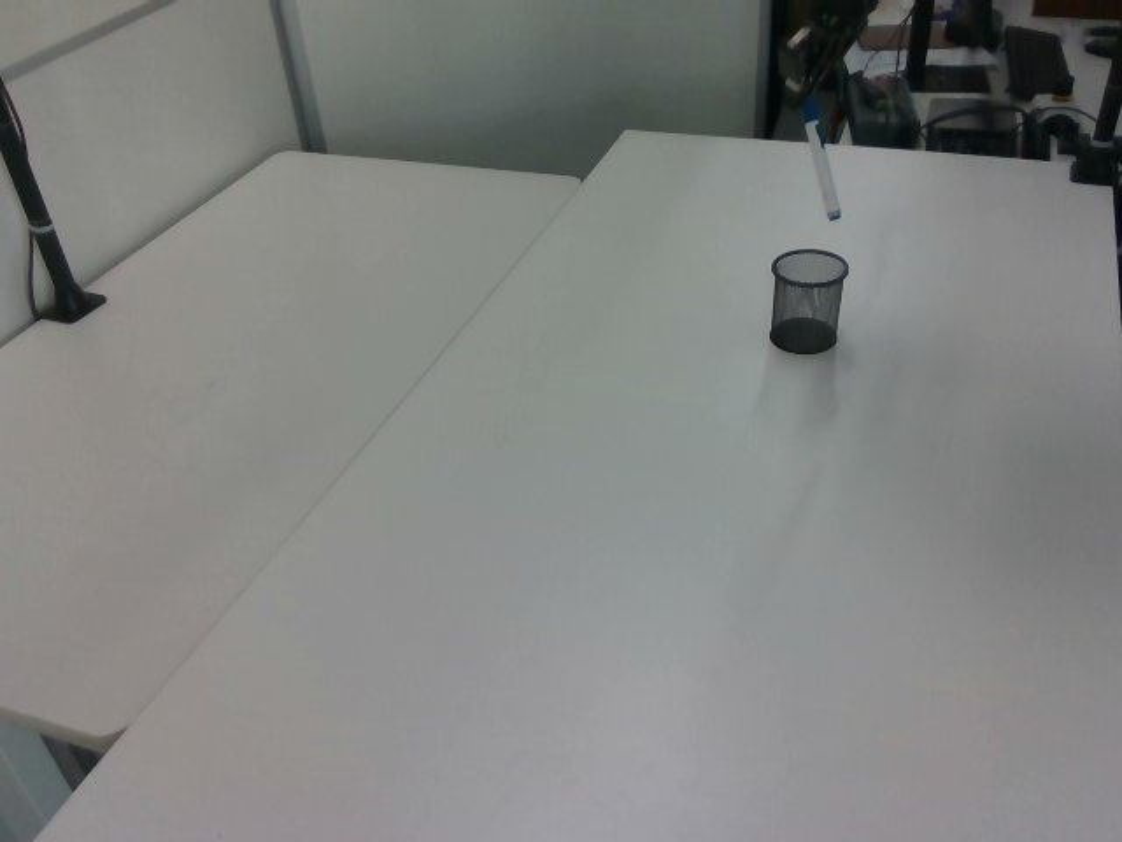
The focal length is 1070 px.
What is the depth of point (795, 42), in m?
1.101
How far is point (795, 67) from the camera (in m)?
1.117
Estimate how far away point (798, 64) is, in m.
1.114
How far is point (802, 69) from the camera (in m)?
1.128
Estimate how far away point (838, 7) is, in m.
1.072
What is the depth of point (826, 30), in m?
1.107
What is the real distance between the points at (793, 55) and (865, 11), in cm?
8.0
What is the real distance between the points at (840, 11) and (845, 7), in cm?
0.6
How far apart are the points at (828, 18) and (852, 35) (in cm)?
8.3
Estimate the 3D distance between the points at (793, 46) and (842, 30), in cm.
6.9
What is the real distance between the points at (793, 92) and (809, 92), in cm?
3.0
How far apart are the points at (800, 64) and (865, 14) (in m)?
0.077
